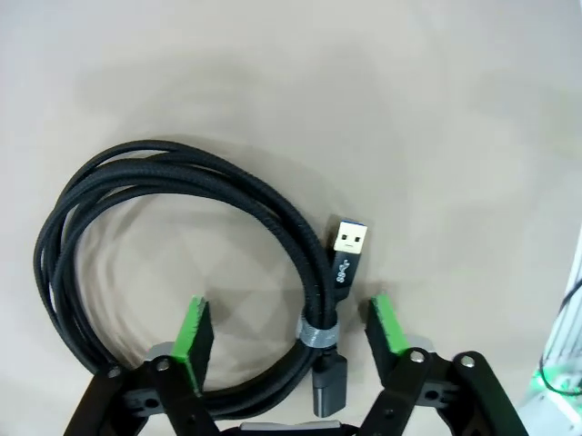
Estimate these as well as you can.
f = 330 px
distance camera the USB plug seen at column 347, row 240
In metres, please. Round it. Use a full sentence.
The z-distance from the camera to the USB plug seen at column 347, row 240 is 0.14 m.
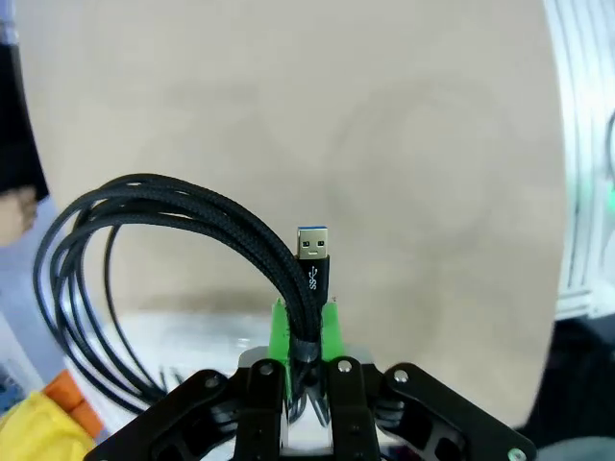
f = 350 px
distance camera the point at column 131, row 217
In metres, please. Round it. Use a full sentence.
The z-distance from the camera to the point at column 131, row 217 is 0.12 m.
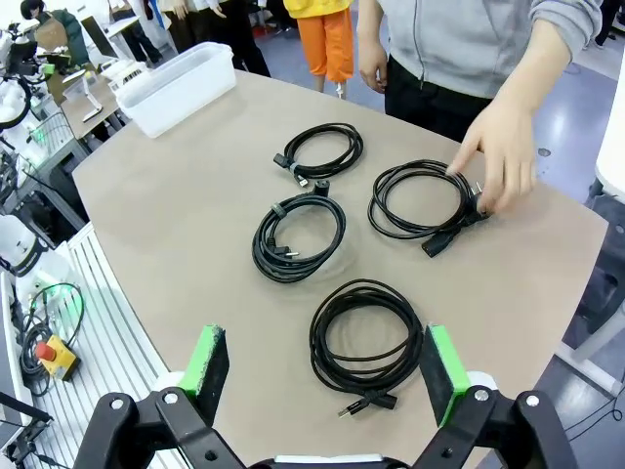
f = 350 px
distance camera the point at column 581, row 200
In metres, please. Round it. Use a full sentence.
The z-distance from the camera to the point at column 581, row 200 is 1.43 m.
